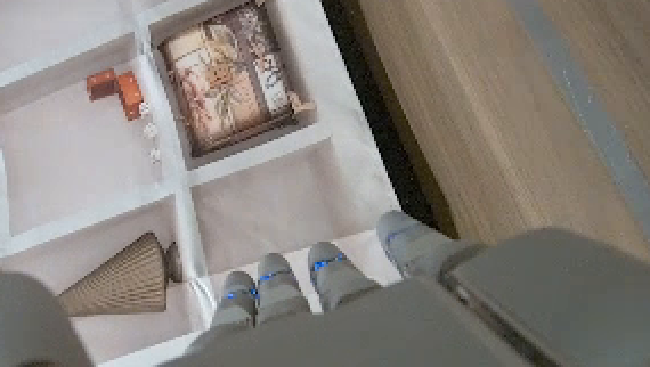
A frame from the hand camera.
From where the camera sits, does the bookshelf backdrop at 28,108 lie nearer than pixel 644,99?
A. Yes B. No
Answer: B
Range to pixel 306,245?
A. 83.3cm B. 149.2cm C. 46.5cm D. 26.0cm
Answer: C
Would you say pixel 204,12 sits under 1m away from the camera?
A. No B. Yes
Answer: B
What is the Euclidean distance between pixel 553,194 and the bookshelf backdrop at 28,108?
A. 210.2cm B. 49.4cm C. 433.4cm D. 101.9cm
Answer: B
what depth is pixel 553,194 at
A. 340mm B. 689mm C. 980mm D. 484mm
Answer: A
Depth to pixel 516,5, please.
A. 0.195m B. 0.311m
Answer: B
